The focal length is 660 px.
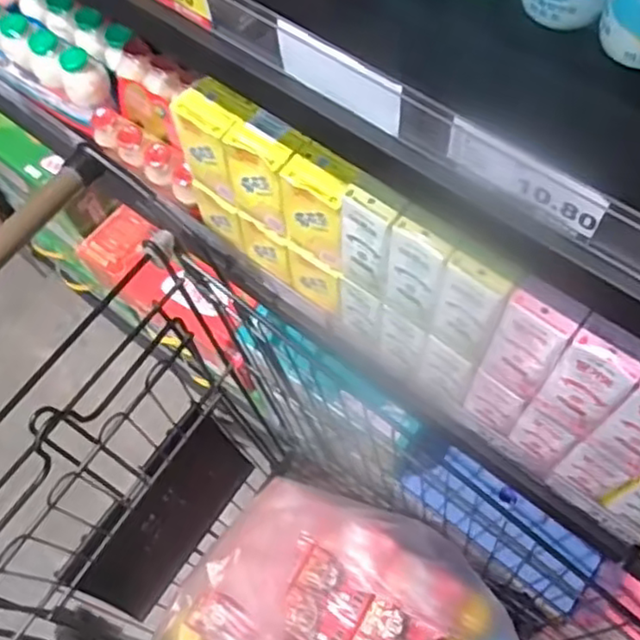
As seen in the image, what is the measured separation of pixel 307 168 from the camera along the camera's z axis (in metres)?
0.564

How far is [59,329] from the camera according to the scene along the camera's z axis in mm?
1537

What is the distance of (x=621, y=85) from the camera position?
1.383 ft

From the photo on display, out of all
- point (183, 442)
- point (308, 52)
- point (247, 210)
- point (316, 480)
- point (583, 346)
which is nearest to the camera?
point (308, 52)

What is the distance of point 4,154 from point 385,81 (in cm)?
96.0

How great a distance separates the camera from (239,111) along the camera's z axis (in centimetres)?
59.2

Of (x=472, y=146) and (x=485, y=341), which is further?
(x=485, y=341)

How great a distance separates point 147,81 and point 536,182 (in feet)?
1.734

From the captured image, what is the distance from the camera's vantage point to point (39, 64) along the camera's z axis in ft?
2.606

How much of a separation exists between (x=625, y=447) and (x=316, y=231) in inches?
12.27

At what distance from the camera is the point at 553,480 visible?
62.8cm

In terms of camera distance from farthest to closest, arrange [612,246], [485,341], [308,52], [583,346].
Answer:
1. [485,341]
2. [583,346]
3. [308,52]
4. [612,246]

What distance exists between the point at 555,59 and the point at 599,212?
0.532 feet

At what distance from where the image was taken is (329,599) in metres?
0.769

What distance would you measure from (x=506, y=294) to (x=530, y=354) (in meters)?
0.058

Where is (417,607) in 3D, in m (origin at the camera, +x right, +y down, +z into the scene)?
(0.109, 0.324, 0.744)

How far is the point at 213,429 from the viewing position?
0.749 meters

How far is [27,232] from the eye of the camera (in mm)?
585

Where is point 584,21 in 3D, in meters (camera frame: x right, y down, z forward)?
(0.163, -0.184, 0.409)

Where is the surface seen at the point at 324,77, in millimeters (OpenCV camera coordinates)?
(3, -148, 404)

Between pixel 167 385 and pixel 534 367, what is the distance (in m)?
0.393

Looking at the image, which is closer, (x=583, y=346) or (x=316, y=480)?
(x=583, y=346)

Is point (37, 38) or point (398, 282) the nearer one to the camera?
point (398, 282)
